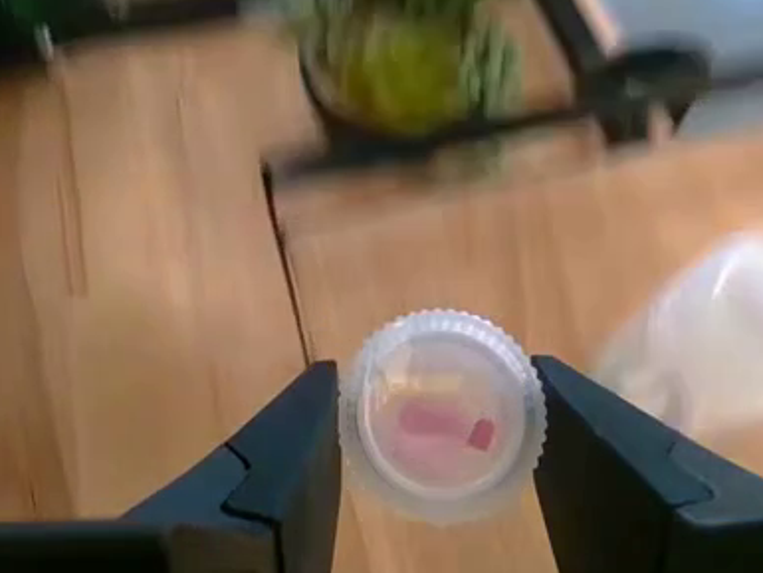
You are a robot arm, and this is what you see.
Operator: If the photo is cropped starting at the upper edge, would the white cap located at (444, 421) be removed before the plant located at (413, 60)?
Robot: no
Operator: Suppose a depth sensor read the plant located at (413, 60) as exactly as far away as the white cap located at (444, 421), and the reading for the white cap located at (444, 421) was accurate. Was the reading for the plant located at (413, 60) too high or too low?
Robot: too low
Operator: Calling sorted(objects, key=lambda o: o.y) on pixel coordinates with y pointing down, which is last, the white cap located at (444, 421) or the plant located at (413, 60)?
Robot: the white cap
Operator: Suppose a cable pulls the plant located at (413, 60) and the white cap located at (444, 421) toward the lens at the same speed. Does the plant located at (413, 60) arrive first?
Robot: no
